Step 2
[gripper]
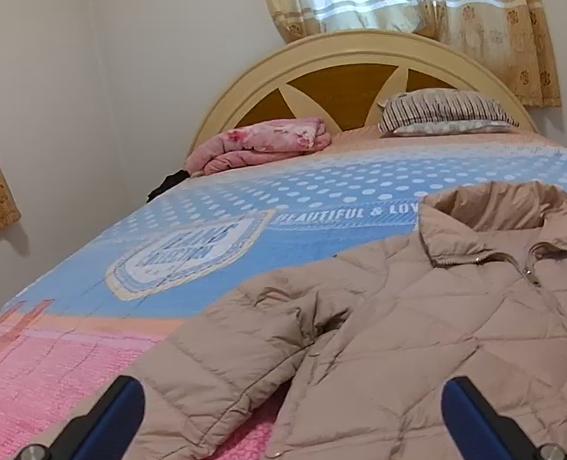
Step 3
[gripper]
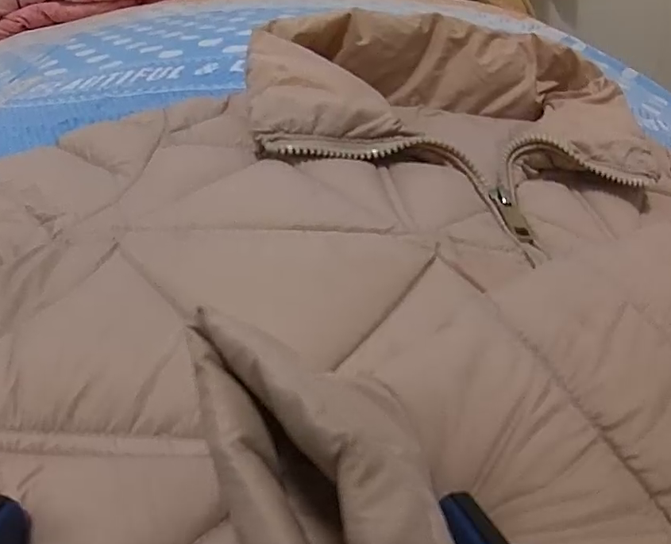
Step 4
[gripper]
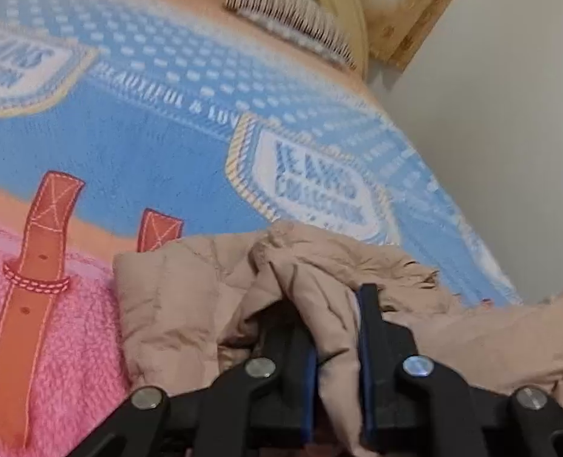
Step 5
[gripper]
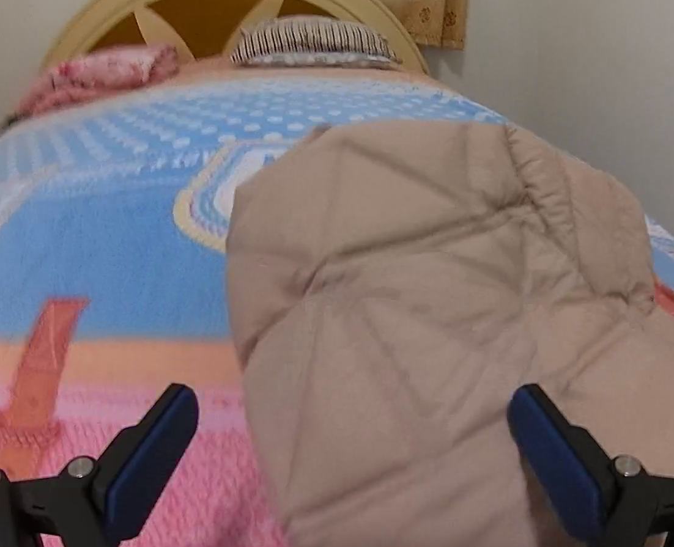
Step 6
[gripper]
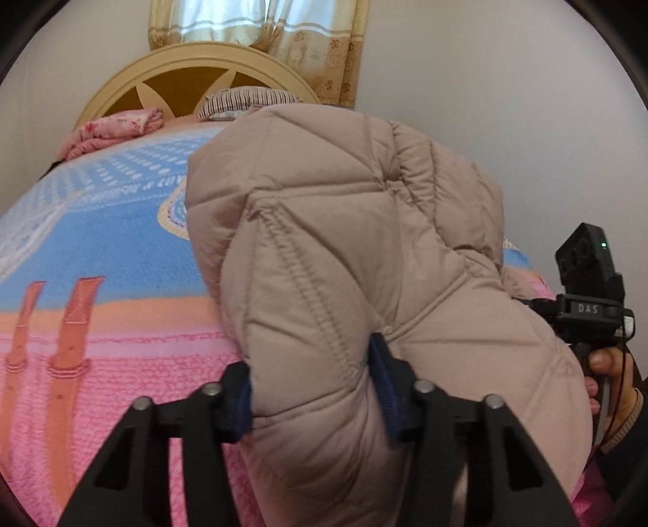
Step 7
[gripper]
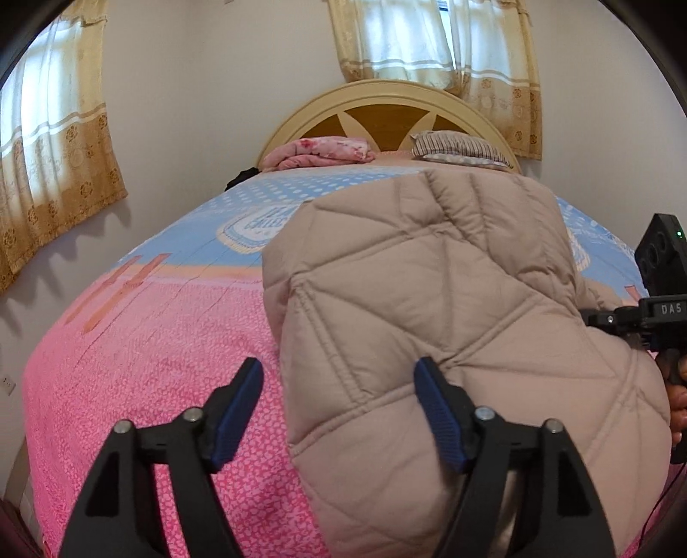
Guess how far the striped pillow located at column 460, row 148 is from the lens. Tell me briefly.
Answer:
Close to 124 cm.
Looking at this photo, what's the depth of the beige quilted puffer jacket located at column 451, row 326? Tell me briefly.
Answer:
Close to 11 cm.
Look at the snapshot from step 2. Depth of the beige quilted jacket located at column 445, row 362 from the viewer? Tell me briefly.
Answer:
Around 23 cm.
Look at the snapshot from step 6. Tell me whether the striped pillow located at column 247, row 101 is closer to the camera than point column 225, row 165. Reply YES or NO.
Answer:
NO
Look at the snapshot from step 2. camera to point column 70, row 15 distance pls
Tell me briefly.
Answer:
Point column 70, row 15 sits about 166 cm away.
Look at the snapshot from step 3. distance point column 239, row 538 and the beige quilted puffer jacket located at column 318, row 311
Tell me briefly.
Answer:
7 cm or so.
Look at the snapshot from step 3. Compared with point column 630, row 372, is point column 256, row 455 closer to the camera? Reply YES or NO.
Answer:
YES
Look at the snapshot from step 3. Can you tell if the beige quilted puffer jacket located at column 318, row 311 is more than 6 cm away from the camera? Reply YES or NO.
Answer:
YES
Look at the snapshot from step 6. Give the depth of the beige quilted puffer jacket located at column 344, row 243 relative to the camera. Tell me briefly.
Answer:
Roughly 12 cm.
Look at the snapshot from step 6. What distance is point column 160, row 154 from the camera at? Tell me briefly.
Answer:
58 cm, roughly.
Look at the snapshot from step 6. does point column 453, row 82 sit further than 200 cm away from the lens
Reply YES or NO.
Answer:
NO
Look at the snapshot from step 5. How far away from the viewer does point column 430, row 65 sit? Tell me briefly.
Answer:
Around 161 cm.
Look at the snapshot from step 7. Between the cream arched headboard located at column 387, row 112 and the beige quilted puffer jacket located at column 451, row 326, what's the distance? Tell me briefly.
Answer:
My estimate is 178 cm.
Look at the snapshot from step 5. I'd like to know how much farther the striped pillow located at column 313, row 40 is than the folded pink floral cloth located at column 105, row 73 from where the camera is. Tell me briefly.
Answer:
About 31 cm.
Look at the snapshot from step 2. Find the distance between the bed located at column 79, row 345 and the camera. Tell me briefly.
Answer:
41 cm from the camera.
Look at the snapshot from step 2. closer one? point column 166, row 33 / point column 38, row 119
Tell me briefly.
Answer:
The closer one is point column 38, row 119.
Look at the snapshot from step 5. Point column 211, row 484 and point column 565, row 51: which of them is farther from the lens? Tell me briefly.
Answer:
Point column 565, row 51 sits farther back.
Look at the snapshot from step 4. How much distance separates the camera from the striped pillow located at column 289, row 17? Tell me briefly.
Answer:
I'd say 133 cm.
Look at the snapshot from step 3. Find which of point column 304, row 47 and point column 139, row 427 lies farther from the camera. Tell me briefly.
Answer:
The farther one is point column 304, row 47.
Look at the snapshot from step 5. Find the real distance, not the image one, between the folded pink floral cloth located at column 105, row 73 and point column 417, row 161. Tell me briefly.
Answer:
It's about 120 cm.
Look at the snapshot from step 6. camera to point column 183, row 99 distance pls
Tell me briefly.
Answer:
Maybe 107 cm.
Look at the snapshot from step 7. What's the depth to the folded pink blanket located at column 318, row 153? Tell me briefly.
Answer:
Approximately 118 cm.
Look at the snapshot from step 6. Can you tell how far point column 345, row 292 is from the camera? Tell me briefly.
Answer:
About 11 cm.
